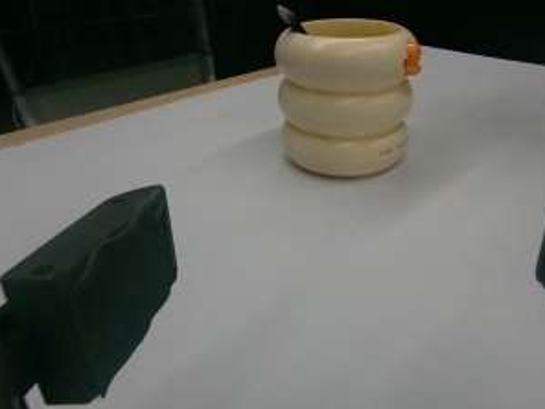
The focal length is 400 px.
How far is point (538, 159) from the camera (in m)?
0.341
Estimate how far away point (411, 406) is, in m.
0.157
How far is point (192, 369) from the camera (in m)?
0.172
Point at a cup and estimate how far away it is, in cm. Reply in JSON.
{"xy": [348, 63], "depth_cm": 25.7}
